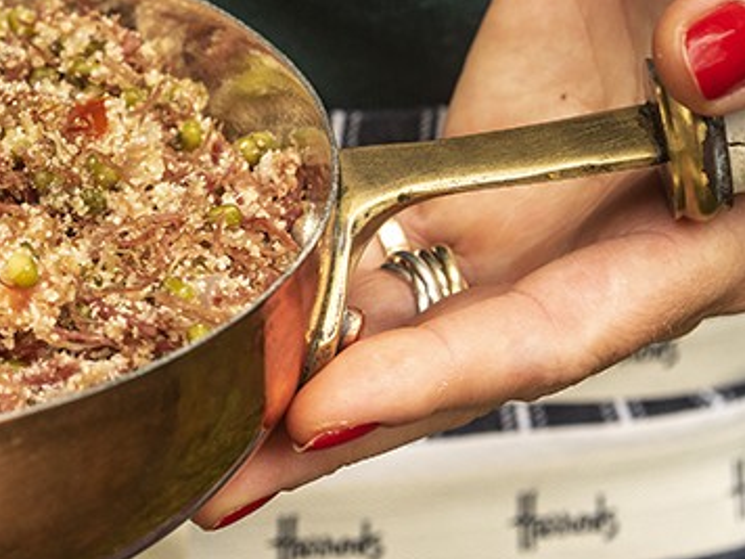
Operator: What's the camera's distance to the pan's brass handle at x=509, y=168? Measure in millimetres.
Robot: 525 millimetres.
